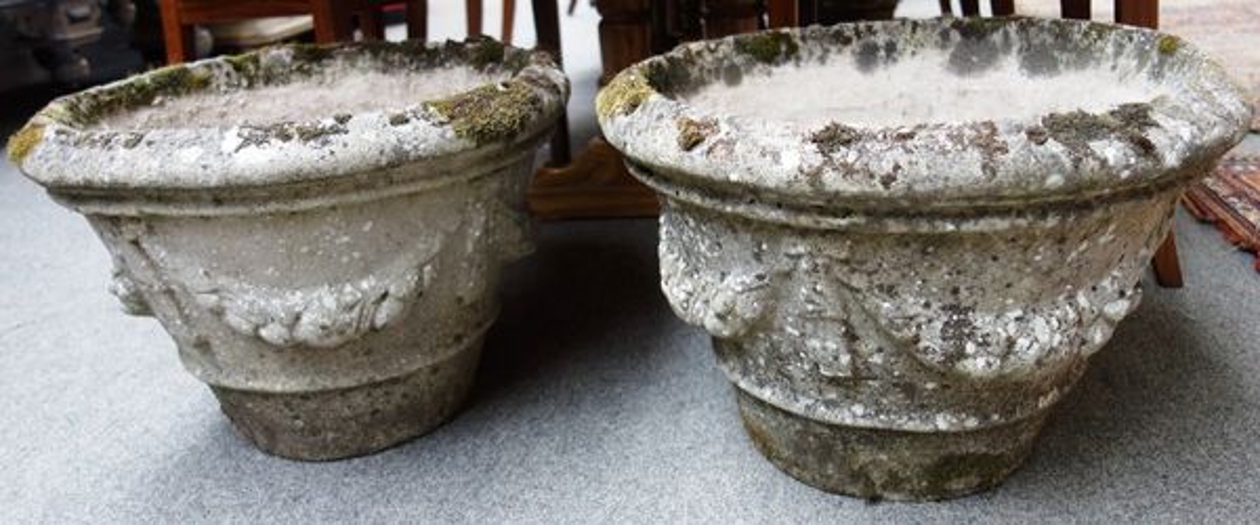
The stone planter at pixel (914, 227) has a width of 50 cm.
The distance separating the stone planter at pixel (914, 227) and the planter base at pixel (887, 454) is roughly 27 cm.
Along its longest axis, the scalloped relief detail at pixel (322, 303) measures 21 cm.
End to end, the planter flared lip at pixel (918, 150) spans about 50 cm.
